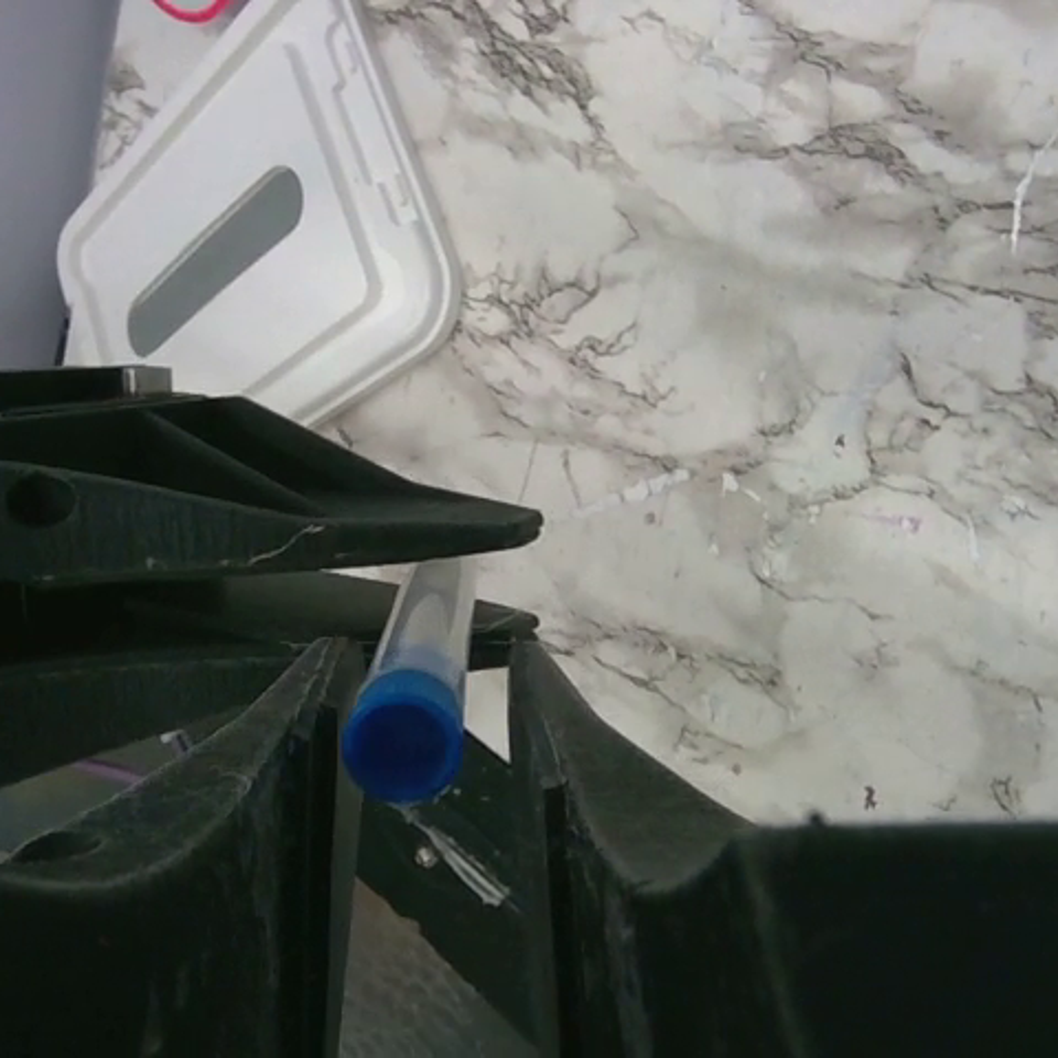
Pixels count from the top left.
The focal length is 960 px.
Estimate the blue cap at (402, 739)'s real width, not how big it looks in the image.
I'd put it at 1.4 cm.
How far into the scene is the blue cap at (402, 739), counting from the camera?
The blue cap at (402, 739) sits about 10.6 cm away.
